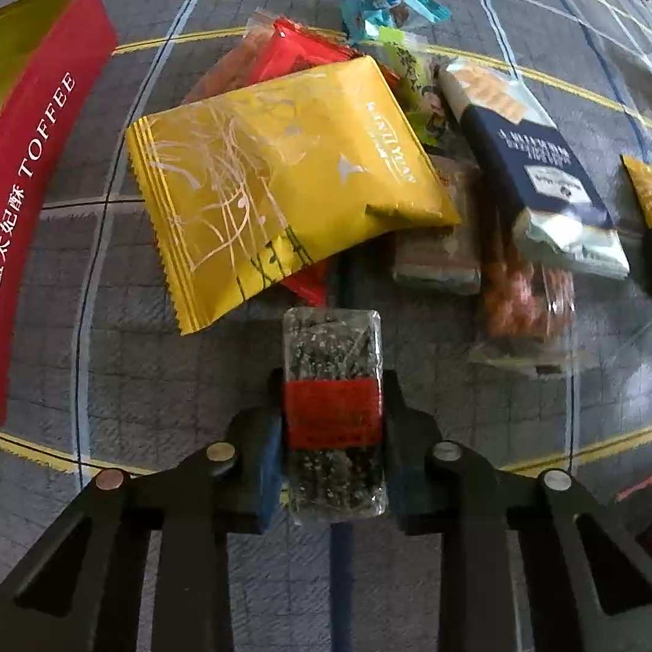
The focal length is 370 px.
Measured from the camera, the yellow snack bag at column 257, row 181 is 9.9 centimeters away.
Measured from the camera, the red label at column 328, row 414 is 9.2 centimeters away.
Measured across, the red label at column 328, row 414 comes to 2.5 centimeters.
